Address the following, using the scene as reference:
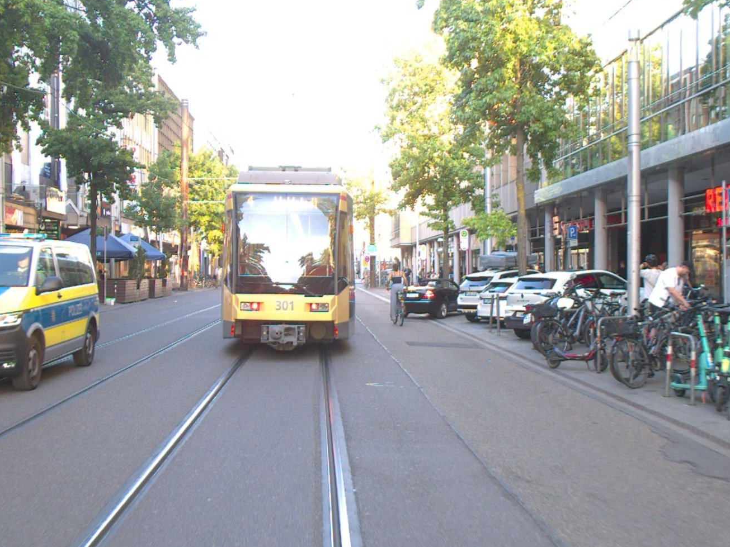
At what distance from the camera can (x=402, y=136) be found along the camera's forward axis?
3958cm

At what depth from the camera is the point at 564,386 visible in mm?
12916

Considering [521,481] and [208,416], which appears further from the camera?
[208,416]

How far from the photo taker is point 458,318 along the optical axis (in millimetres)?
31484

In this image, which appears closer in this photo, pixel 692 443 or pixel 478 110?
pixel 692 443

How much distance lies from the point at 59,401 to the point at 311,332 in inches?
231

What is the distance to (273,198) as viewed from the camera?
16.0m

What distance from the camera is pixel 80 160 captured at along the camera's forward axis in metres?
37.5

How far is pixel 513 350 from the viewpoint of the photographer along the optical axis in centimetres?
1937

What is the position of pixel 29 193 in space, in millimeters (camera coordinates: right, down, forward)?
(-14960, -3403, 40002)

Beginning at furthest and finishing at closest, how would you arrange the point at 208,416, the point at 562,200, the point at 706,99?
the point at 562,200 → the point at 706,99 → the point at 208,416

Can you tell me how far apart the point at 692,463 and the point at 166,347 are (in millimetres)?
12470

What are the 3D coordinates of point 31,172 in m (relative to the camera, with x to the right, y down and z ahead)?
(-16.14, -4.68, 43.41)

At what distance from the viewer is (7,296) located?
11585 mm

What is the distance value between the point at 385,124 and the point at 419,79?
9.07ft

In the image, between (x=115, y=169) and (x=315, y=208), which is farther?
(x=115, y=169)

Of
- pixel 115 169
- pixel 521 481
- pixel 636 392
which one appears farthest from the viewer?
pixel 115 169

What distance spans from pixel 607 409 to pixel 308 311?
5.96m

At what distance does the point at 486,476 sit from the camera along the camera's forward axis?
6.94 m

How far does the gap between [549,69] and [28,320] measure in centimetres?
1613

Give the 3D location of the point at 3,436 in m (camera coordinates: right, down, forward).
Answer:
(-3.47, 1.49, 8.61)

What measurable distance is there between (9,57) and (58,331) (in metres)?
12.3

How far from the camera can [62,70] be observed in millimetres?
25872
